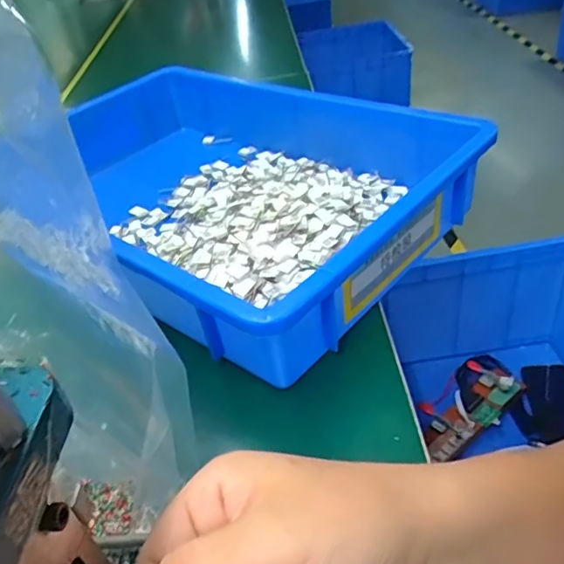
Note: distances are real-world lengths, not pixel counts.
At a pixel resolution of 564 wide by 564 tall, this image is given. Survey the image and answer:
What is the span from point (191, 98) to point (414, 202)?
35.5 centimetres

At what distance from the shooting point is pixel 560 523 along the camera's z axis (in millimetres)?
247

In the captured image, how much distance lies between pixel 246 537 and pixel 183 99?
575mm

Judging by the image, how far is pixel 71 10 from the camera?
5.359ft

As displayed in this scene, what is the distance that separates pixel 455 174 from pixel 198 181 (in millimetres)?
271

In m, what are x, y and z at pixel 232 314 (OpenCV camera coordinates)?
(-0.028, 0.018, 0.317)

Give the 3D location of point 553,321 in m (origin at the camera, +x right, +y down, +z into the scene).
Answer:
(0.488, 0.071, 1.004)

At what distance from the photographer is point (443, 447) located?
2.877 feet

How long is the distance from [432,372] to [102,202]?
2.291 ft

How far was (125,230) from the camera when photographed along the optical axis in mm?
538

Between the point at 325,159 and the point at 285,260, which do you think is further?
the point at 325,159

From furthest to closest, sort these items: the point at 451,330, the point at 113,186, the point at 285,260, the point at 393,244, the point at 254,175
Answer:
the point at 451,330
the point at 113,186
the point at 254,175
the point at 285,260
the point at 393,244

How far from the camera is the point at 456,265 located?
0.917m

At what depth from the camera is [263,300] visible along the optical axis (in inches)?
17.00

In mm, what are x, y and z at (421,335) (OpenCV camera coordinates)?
(253, 97, 1018)

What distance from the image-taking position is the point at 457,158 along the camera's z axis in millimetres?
424

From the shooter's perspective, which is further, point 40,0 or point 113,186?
point 40,0

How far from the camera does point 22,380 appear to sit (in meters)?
0.163

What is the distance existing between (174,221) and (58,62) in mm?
1488

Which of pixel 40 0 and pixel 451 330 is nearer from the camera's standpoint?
pixel 451 330

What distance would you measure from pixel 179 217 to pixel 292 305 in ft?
0.822

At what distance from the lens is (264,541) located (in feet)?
0.604

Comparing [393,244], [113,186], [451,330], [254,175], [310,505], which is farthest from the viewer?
[451,330]
